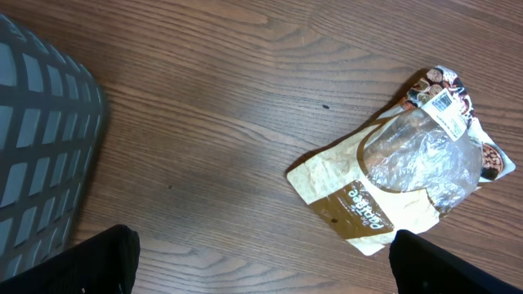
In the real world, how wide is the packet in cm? 12.5 centimetres
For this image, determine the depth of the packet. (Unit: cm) 27.9 centimetres
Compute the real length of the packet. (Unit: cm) 20.2 centimetres
